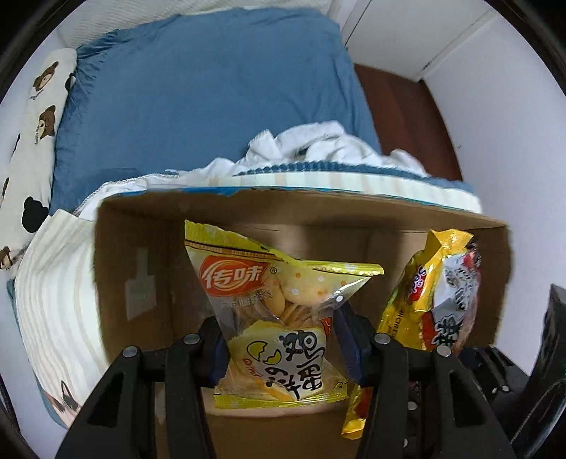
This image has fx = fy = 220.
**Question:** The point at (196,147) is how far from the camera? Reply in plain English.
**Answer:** Maybe 0.485 m.

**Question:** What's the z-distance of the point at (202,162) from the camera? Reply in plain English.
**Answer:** I'd estimate 0.484 m.

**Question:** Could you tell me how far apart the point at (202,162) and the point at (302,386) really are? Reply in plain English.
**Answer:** The distance is about 0.517 m.

